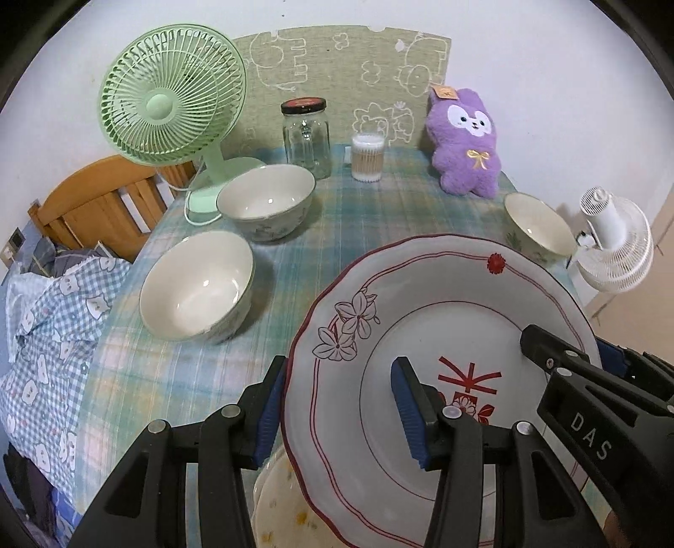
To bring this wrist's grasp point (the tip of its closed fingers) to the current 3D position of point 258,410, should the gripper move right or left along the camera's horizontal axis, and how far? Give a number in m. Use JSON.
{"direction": "left", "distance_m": 0.027}

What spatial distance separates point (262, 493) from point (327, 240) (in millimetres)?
286

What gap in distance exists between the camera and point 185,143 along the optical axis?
250mm

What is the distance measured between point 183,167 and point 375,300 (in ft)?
1.891

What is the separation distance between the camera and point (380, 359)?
0.417ft

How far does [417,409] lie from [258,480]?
14.4 cm

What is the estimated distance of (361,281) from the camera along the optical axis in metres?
0.127

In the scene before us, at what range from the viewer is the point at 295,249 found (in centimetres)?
32.0

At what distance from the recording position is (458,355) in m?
0.126

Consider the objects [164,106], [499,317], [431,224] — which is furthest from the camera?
[431,224]

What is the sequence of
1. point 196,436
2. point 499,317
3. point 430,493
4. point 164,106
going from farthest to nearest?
1. point 164,106
2. point 499,317
3. point 430,493
4. point 196,436

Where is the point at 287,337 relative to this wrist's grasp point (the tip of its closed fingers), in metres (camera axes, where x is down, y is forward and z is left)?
(0.008, 0.121, 0.052)

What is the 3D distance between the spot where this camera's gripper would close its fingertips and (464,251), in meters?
0.092

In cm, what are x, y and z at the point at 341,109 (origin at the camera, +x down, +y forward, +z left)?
(-35.7, 40.9, -0.2)

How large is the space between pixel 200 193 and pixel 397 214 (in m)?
0.335

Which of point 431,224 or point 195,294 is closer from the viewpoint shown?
point 195,294

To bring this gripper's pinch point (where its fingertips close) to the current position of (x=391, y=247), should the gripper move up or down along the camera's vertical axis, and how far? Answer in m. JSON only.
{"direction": "up", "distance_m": 0.059}

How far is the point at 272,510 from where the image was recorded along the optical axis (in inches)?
4.95

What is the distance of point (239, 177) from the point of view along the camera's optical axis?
30.9 centimetres

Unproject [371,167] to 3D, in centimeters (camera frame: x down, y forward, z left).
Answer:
(-20.7, 38.6, -5.2)

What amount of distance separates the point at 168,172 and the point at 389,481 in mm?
670

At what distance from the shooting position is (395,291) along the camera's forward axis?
13.3 cm

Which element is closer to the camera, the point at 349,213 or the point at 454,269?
the point at 454,269

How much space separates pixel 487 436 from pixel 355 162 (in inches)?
16.46

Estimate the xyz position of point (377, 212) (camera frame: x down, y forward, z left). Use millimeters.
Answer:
(-118, 360, -55)

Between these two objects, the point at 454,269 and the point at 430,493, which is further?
the point at 454,269

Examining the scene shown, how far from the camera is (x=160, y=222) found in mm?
376
